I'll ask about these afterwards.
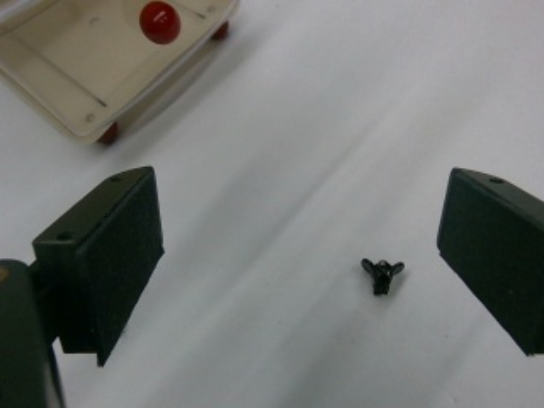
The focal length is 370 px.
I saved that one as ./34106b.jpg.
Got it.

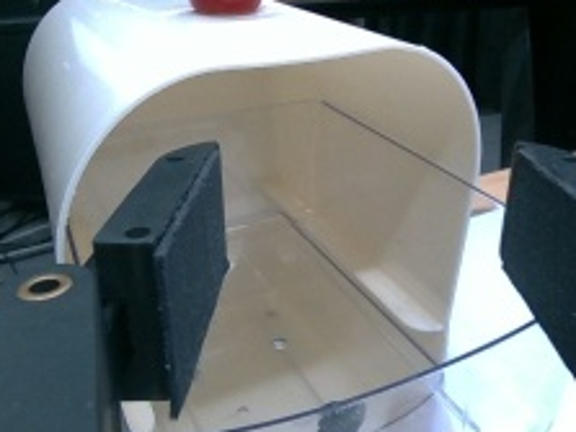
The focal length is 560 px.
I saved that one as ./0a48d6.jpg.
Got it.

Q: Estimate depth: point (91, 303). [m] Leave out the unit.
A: 0.072
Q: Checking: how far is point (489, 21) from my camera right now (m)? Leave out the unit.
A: 2.520
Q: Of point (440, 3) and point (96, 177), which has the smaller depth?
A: point (96, 177)
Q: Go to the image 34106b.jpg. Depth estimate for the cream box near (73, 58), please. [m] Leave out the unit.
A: 0.218
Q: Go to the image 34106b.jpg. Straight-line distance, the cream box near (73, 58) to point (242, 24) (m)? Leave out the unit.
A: 0.104
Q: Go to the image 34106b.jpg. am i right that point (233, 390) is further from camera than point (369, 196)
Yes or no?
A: No
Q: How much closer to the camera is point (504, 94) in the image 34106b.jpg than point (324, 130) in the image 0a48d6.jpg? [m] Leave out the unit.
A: 0.086
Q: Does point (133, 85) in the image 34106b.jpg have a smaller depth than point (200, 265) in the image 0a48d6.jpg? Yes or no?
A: No
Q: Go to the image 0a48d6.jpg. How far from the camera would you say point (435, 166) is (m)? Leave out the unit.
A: 0.196
